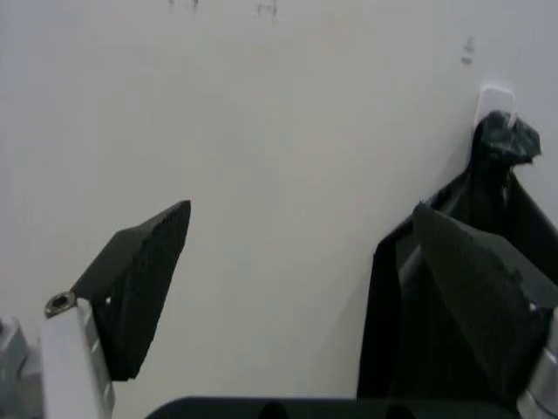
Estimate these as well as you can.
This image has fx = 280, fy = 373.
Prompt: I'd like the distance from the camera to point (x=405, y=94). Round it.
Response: The camera is 40 centimeters from point (x=405, y=94).

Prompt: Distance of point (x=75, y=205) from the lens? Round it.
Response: Its depth is about 39 centimeters.

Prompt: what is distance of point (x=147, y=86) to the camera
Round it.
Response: It's about 37 centimeters away.

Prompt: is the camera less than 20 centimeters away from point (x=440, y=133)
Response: nope

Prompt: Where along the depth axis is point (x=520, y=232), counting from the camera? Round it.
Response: It's roughly 38 centimeters from the lens.

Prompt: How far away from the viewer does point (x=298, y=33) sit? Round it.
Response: The depth is 38 centimeters.

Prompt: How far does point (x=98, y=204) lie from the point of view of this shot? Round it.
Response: Maybe 39 centimeters.

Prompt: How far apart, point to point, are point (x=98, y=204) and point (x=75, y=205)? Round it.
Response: My estimate is 3 centimeters.

